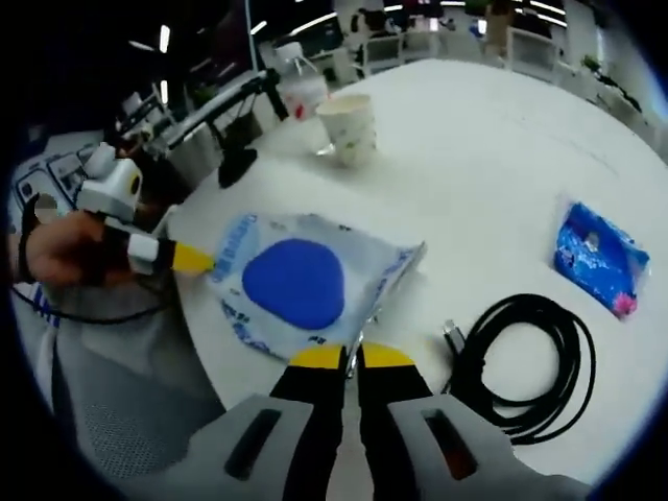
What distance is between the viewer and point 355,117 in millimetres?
209

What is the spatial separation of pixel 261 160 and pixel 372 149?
23.1 centimetres

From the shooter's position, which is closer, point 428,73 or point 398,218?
point 398,218

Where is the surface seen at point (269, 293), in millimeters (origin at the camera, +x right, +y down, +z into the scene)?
(-64, 42, 179)

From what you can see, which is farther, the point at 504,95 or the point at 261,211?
the point at 504,95

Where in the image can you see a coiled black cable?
[522,359]

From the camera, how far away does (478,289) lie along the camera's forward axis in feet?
0.466

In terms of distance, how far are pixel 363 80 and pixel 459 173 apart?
0.584 meters

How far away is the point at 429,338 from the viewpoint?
134mm

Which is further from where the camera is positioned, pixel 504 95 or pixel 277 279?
pixel 504 95

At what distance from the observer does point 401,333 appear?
0.142m

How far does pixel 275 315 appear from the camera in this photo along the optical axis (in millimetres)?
169

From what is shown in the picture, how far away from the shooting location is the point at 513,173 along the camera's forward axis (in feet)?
0.641

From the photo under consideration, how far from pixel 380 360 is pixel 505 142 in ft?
1.070

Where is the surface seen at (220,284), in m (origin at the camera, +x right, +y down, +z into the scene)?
(-0.130, 0.042, 0.205)

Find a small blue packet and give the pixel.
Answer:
[600, 256]

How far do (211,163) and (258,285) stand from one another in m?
1.657

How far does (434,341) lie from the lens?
131 mm

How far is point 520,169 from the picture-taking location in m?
0.196
